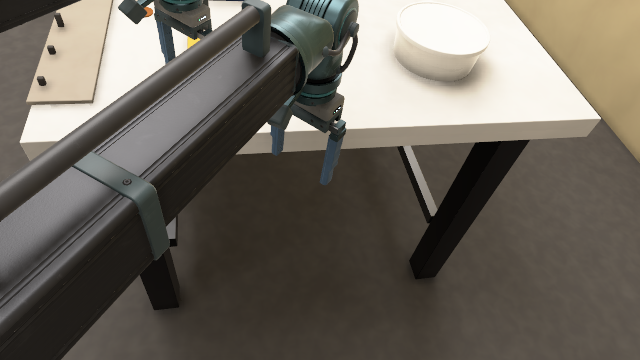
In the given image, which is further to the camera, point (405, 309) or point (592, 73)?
point (592, 73)

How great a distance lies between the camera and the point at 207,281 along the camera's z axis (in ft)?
4.39

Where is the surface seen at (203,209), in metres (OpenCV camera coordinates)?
(-0.395, 0.100, 1.499)

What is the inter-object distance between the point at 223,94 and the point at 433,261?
112.9 cm

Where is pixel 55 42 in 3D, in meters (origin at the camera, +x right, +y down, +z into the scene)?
(-0.466, -0.242, 0.780)

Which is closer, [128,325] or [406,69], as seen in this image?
[406,69]

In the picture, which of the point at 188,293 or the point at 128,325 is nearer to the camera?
the point at 128,325

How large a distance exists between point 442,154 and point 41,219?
169.9 cm

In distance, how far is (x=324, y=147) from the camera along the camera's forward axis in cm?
76.8

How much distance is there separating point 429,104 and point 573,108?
294 mm

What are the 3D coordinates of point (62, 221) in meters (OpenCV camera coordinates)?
(-0.145, 0.023, 0.250)

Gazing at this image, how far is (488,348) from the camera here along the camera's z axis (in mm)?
1312

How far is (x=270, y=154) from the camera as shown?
1694mm

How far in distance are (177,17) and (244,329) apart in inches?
35.46

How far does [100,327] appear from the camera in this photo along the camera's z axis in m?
1.22

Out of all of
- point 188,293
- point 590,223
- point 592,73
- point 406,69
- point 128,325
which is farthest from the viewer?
point 592,73

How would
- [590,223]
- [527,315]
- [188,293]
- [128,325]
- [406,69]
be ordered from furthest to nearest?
[590,223], [527,315], [188,293], [128,325], [406,69]

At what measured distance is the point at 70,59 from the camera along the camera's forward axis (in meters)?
0.76

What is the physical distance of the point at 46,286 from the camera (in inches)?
8.92

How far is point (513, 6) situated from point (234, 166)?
6.775ft

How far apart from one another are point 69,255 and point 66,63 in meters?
0.64

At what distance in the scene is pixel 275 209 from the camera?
1535 mm

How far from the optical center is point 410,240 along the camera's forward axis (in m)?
1.52
